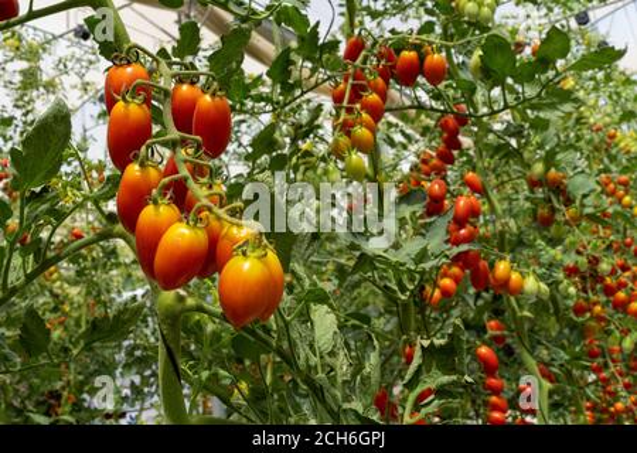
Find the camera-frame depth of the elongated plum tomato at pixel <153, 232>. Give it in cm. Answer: about 61.4cm
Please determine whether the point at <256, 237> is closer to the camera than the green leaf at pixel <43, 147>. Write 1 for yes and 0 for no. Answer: 1
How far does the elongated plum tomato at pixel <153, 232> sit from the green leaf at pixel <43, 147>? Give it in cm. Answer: about 13.0cm
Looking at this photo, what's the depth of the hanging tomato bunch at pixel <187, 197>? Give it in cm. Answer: about 64.0cm
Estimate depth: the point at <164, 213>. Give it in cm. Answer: about 61.4cm
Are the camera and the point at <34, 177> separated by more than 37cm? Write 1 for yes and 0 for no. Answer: 1
